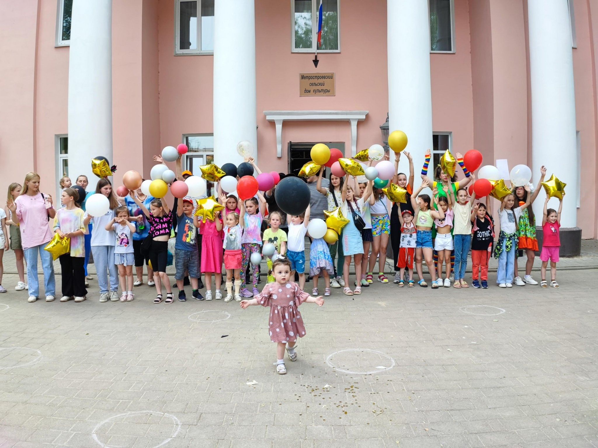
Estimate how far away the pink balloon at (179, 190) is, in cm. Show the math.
Opposite edges: (169, 188), (188, 188)
Real size: about 25.4 cm
Size in pixels = 188 - 169 = 19 px
Focal length: about 480 px
Depth = focal length * real size / size in pixels = 480 * 25.4 / 19 = 641.7 cm
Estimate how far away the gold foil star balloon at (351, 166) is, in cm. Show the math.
Opposite edges: (339, 158), (364, 174)
Real size: about 40.8 cm
Size in pixels = sqrt((364 - 339)^2 + (174 - 158)^2) = 30 px
Depth = focal length * real size / size in pixels = 480 * 40.8 / 30 = 652.8 cm
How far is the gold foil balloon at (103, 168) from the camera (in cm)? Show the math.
Opposite edges: (92, 171), (112, 171)
Real size: about 30.0 cm
Size in pixels = 112 - 92 = 20 px
Depth = focal length * real size / size in pixels = 480 * 30.0 / 20 = 720.0 cm
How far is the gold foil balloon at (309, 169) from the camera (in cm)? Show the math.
Opposite edges: (314, 161), (304, 177)
Real size: about 26.1 cm
Size in pixels = sqrt((314 - 304)^2 + (177 - 161)^2) = 19 px
Depth = focal length * real size / size in pixels = 480 * 26.1 / 19 = 659.4 cm
